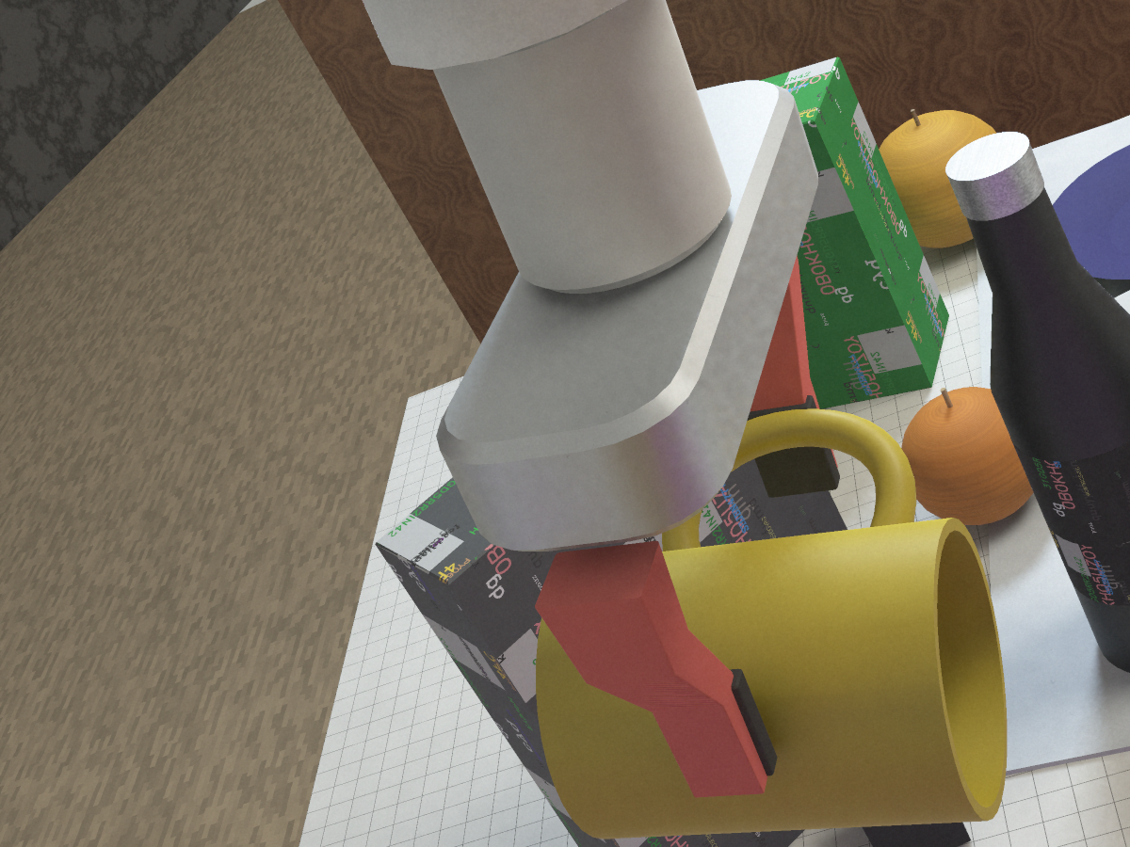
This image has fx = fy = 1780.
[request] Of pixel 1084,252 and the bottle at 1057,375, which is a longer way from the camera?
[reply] pixel 1084,252
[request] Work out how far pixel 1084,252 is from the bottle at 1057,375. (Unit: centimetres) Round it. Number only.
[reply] 34
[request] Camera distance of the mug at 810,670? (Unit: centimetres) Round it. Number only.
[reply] 40
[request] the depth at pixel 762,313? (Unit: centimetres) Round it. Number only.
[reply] 37
